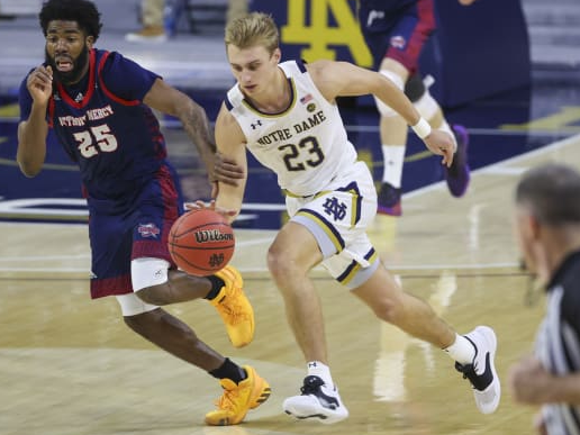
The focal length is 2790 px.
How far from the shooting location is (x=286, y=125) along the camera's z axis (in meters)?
10.4

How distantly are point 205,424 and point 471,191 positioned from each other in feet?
29.5

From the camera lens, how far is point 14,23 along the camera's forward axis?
122ft

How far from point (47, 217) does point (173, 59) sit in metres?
12.4

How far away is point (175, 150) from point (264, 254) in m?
7.02

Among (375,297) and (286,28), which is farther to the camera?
(286,28)

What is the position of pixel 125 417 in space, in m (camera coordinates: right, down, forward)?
(-0.63, 0.77, 10.68)

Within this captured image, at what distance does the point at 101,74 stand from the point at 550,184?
201 inches

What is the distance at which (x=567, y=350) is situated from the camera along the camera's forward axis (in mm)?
5808

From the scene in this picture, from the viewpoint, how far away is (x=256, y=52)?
10.1 m

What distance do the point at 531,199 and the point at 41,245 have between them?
1092cm

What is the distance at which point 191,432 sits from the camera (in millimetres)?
10311

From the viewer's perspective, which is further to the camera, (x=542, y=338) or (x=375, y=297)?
(x=375, y=297)

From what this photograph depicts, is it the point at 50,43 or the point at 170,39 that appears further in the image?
the point at 170,39

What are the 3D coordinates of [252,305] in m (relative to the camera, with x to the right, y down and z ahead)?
(-0.19, 0.44, 13.91)

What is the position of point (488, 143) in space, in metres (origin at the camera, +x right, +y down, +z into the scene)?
(1.63, -0.61, 22.88)

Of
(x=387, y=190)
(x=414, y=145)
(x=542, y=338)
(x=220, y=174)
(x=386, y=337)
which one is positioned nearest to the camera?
(x=542, y=338)

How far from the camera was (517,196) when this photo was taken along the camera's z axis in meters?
5.79

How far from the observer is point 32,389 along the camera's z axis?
11378 mm

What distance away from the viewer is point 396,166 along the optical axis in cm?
1748

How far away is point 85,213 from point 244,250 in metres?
2.41

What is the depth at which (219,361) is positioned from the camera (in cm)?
1056

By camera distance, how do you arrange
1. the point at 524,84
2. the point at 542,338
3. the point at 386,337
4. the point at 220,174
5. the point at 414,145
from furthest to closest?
1. the point at 524,84
2. the point at 414,145
3. the point at 386,337
4. the point at 220,174
5. the point at 542,338
